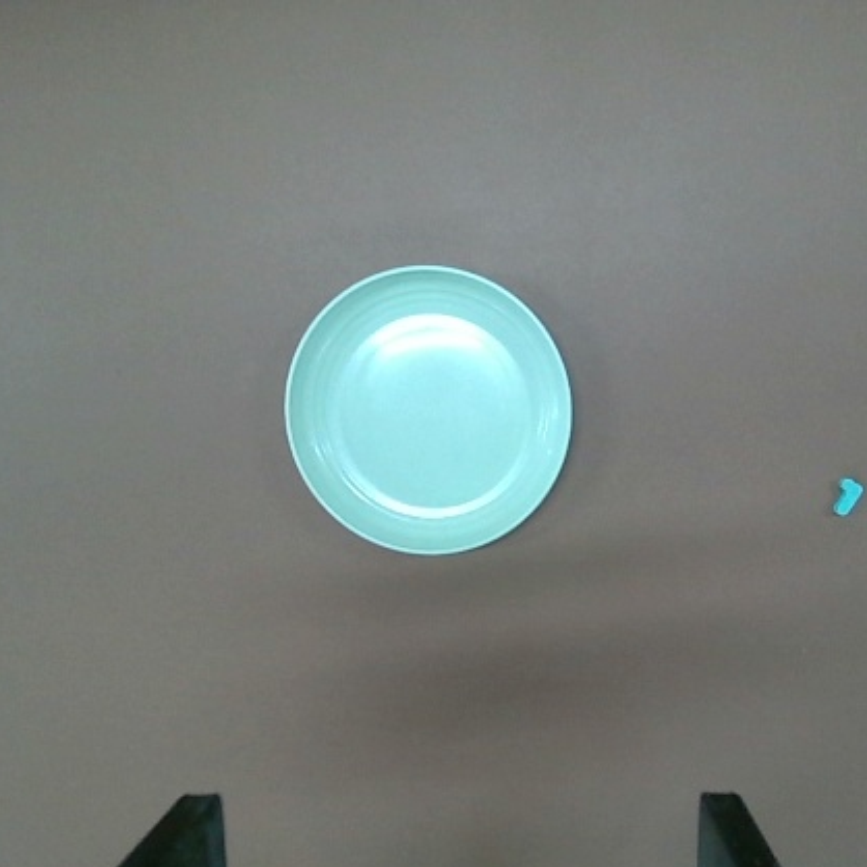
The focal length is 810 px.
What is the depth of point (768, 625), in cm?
59.6
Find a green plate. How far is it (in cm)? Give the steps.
Pixel: (428, 405)
Opposite edges: (326, 308), (530, 512)
Apparent size = sqrt((530 - 326)^2 + (512 - 308)^2) = 288 px
True size ≈ 19.7 cm
Distance from the camera = focal length * true size / apparent size = 810 * 19.7 / 288 = 55.4 cm
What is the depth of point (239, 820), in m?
0.629
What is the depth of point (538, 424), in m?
0.563
